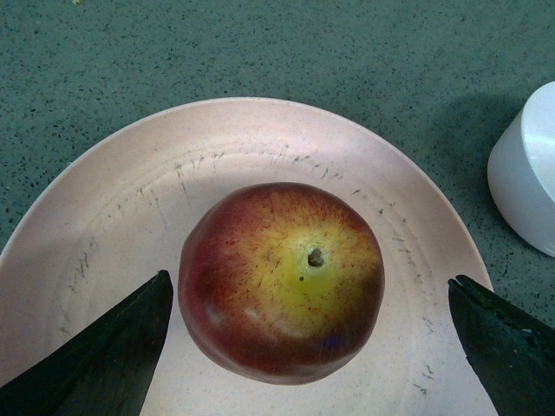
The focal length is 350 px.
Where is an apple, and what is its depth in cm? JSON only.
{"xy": [280, 285], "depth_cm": 10.5}
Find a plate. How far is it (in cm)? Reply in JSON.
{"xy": [113, 221], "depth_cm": 17.6}
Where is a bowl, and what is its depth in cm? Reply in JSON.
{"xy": [521, 164], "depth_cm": 18.5}
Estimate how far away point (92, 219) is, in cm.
17.0
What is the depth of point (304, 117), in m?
0.199
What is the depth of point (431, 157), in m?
0.231
